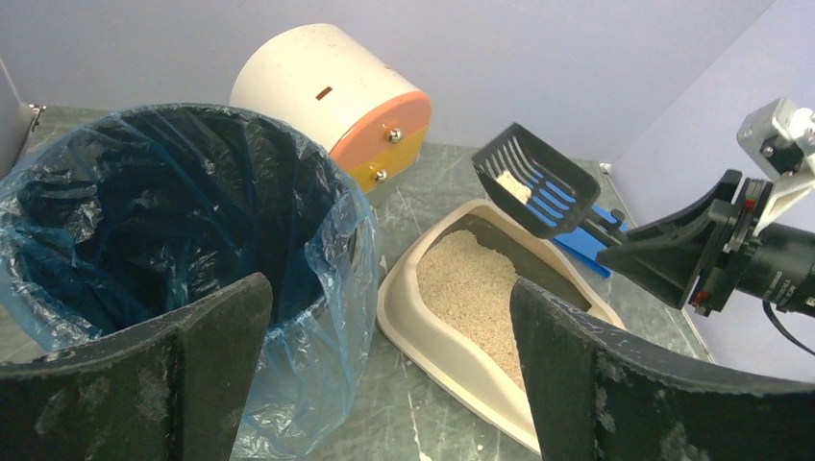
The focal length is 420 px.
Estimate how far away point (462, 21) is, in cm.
65.9
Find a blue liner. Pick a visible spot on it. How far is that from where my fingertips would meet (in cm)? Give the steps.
Where the fingertips would meet: at (389, 281), depth ≈ 14.9 cm
Blue liner: at (173, 221), depth ≈ 43.7 cm
Ahead = object depth - fingertip depth = 43.7 - 14.9 = 28.8 cm
Right of the fingertips ≈ -24.1 cm
Down from the fingertips ≈ -3.0 cm
Straight-line distance = √(ahead² + right² + down²) = √(28.8² + (-24.1)² + (-3.0)²) = 37.7 cm
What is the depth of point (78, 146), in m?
0.310
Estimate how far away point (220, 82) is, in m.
0.668
